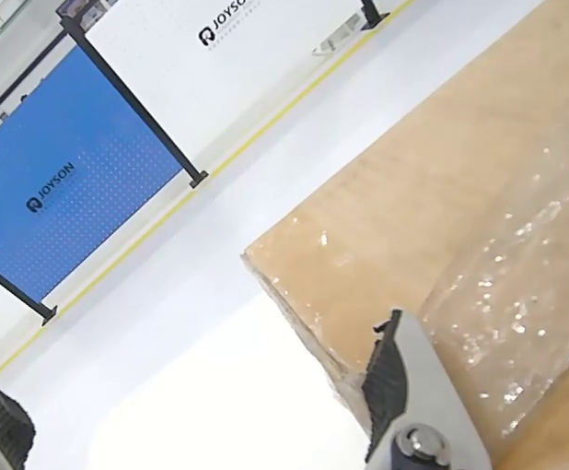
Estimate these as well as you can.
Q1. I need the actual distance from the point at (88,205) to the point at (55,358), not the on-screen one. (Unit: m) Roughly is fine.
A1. About 1.0 metres.

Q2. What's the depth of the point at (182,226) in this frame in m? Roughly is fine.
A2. I'd say 2.6 metres.

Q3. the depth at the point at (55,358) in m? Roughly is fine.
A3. Around 2.3 metres.

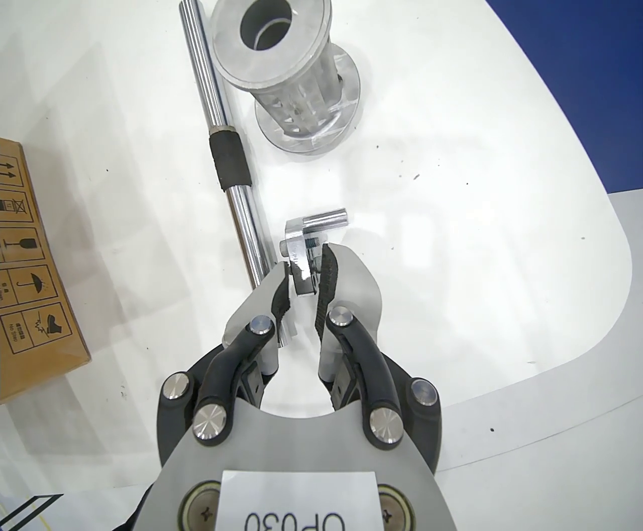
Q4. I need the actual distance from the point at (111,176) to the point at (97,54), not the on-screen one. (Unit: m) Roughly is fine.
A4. About 0.1 metres.

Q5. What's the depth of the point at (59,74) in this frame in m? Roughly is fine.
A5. I'd say 0.2 metres.

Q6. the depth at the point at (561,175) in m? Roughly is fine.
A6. Around 0.1 metres.

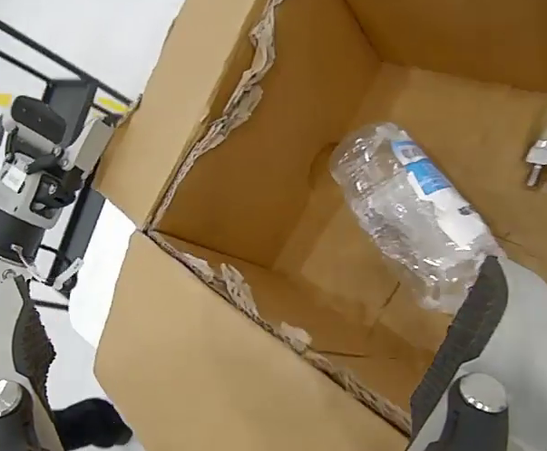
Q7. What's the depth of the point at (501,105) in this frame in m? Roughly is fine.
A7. I'd say 0.3 metres.

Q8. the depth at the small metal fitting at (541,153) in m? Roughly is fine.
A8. Around 0.3 metres.

